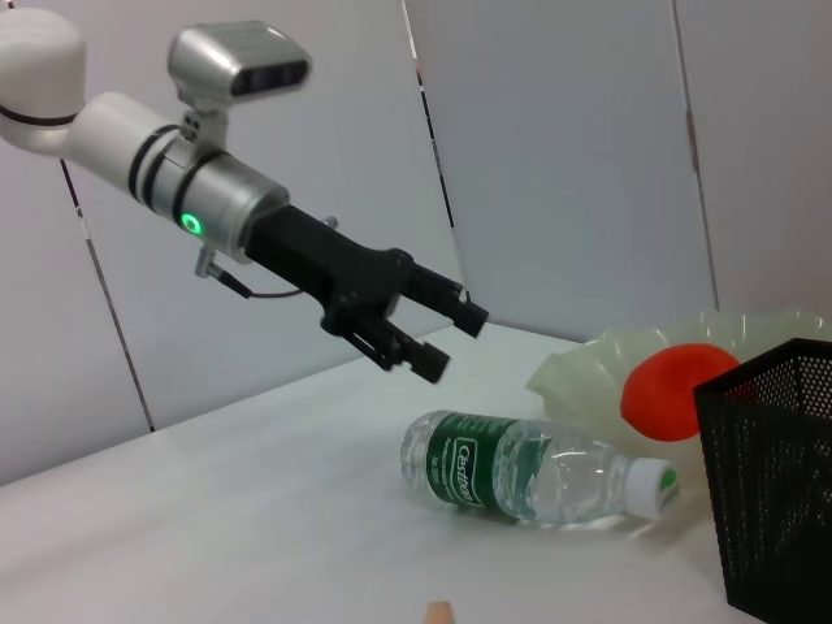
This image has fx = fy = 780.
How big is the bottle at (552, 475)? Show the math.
True span: about 18.0 cm
Opposite edges: (401, 452), (676, 494)
Span in pixels = sqrt((676 - 401)^2 + (494 - 452)^2) = 278 px
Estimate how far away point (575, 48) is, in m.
0.686
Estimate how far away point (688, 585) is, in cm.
39.6
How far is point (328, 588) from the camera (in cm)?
47.1
